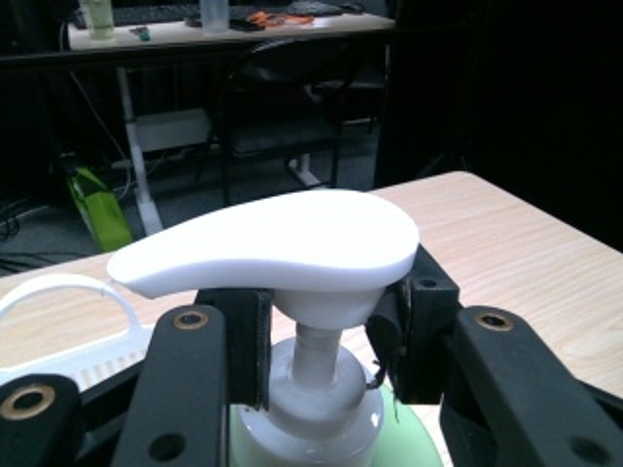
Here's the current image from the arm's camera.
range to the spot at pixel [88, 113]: 1.8 m
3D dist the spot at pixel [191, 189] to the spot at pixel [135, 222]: 0.3 m
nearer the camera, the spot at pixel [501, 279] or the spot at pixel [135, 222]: the spot at pixel [501, 279]
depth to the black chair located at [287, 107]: 1.5 m
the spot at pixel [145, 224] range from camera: 1.6 m
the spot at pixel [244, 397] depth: 0.1 m
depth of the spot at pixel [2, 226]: 1.6 m
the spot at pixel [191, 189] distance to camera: 1.9 m
